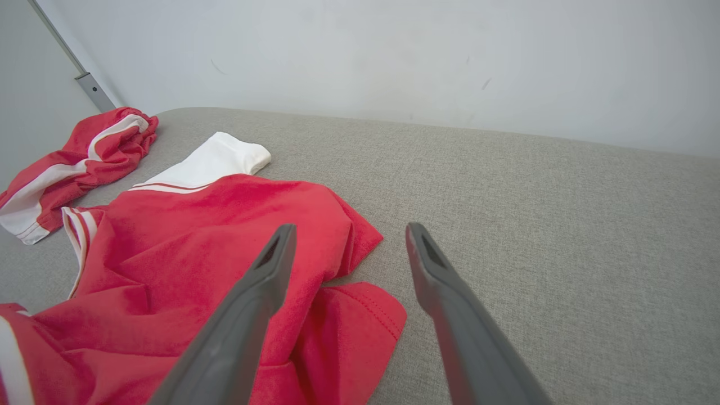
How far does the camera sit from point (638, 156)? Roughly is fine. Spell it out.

Twenty-six centimetres

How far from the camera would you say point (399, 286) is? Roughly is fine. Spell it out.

Nineteen centimetres

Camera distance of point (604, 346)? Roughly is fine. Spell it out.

Fifteen centimetres

